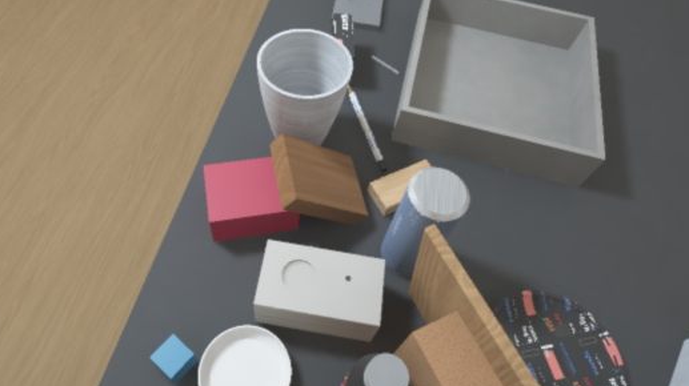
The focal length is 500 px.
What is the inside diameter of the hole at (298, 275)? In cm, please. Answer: 3.2 cm.
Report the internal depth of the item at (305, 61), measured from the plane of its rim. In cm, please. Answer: 12.0 cm.
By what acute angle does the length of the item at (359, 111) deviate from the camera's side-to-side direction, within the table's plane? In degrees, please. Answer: 72°.
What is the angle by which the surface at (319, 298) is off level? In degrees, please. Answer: 0°.
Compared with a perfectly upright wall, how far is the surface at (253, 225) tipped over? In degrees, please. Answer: 0°.
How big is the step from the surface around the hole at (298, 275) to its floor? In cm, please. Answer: 0.3 cm.
